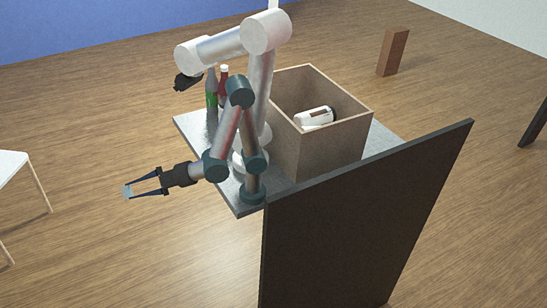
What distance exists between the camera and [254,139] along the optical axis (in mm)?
1082

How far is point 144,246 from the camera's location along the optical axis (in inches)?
86.73

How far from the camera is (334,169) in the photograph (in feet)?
4.56

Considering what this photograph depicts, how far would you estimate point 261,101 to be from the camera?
1169mm

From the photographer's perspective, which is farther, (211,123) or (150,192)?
(211,123)

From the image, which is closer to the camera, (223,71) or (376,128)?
(223,71)

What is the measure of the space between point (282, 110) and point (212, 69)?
0.34 metres

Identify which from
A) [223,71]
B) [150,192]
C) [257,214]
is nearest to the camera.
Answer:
[150,192]

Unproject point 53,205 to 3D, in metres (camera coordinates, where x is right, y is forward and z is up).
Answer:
(-1.395, 2.399, -0.327)

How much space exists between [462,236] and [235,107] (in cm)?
202.9

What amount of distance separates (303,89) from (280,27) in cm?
61.7

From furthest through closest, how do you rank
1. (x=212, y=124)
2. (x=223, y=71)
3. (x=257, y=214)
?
(x=257, y=214)
(x=212, y=124)
(x=223, y=71)

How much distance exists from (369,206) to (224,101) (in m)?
0.68

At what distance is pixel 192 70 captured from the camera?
1203 millimetres

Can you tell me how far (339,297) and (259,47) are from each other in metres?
1.10

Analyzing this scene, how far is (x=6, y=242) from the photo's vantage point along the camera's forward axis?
2171 millimetres

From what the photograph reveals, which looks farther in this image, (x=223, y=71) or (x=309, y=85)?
(x=309, y=85)

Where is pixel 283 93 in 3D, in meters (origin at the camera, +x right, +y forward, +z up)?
(0.042, 1.579, 0.251)

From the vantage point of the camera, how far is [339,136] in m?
1.29

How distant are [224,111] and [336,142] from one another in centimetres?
46.8

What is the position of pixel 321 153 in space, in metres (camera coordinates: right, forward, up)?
(0.164, 1.293, 0.001)

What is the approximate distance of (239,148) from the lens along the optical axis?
51.19 inches

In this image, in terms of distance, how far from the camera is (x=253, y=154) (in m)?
1.12
